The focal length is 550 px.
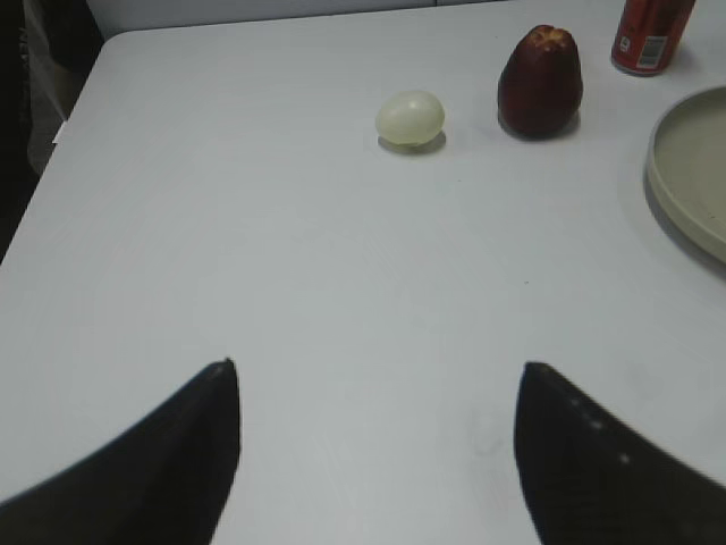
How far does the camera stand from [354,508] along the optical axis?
12.03 inches

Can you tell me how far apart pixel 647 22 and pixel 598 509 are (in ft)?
1.767

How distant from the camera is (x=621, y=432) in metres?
0.090

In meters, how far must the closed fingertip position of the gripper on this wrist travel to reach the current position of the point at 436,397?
0.232

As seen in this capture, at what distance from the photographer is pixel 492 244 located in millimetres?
415

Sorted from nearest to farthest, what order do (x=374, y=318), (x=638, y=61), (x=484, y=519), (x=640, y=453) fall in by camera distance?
(x=640, y=453), (x=484, y=519), (x=374, y=318), (x=638, y=61)

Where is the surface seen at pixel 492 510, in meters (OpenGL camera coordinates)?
(0.068, -0.136, -0.301)

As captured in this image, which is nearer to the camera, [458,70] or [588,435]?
[588,435]

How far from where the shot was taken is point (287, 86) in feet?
1.830

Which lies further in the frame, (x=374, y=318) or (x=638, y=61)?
(x=638, y=61)

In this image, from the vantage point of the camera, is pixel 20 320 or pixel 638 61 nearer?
pixel 20 320

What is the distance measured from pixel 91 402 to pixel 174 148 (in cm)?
24.4

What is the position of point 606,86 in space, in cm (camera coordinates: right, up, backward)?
(22.9, 16.2, -53.5)

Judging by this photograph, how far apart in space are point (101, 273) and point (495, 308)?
0.288 metres

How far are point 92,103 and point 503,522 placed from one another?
1.710 ft

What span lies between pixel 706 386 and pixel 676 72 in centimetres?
34.5

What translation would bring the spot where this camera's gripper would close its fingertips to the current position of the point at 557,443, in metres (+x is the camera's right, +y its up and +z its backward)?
(0.031, 0.000, 0.023)

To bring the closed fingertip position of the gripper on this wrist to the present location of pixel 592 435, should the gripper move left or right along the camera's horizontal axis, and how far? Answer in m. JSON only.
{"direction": "right", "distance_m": 0.033}

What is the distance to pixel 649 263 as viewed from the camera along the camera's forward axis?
39.5 cm

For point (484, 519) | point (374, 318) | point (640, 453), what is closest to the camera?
point (640, 453)

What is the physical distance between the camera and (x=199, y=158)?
49.5cm

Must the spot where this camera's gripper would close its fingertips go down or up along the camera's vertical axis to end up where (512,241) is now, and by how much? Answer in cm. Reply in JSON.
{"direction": "up", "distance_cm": 4.4}

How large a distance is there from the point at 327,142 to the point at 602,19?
0.347 m

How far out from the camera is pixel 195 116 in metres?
0.534

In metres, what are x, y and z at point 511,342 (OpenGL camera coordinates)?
(0.094, -0.055, -0.362)

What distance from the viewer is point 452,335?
367 mm

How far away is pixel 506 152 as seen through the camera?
48.2 cm
